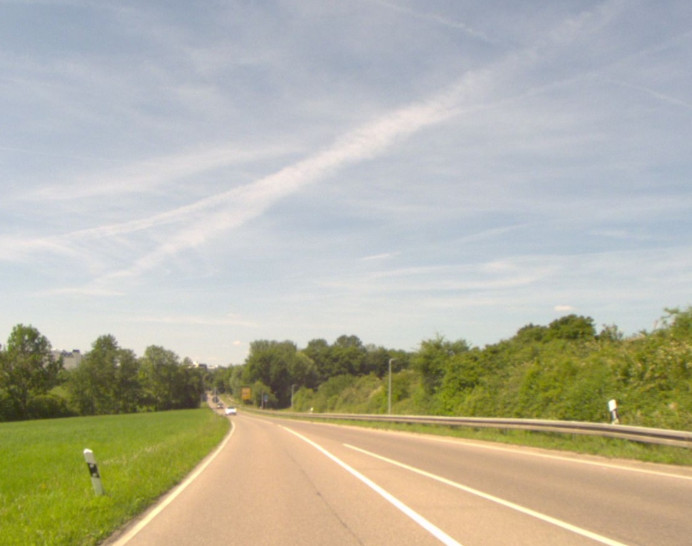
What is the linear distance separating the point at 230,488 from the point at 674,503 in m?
7.54

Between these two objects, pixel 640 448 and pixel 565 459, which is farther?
pixel 565 459

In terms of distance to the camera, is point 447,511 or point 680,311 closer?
point 447,511

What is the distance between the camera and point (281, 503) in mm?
9474

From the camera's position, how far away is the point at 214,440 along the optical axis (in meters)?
24.8

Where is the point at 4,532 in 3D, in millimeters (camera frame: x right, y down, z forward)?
(-4834, 3576, 7334)

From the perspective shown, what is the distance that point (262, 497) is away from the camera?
10074 mm

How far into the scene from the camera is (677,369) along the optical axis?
64.3ft

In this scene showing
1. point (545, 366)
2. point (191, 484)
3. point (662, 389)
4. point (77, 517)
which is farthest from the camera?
point (545, 366)

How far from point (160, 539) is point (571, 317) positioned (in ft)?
115

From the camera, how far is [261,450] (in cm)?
2026

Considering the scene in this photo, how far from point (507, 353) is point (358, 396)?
25.0 meters

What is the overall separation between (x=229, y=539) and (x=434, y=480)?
597cm

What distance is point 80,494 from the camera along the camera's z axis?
30.7ft

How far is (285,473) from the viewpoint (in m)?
13.4

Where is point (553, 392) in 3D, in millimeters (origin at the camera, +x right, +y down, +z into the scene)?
(8070, 4847, 24202)

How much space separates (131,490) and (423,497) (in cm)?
522

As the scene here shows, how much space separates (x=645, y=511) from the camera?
323 inches

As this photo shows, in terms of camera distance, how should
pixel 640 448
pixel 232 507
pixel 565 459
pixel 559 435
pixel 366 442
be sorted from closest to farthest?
pixel 232 507 → pixel 640 448 → pixel 565 459 → pixel 559 435 → pixel 366 442

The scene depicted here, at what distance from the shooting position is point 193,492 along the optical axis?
426 inches

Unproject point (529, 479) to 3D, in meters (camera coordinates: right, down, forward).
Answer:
(3.59, 4.06, 11.61)

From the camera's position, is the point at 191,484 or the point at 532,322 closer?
the point at 191,484

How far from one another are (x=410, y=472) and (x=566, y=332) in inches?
1052
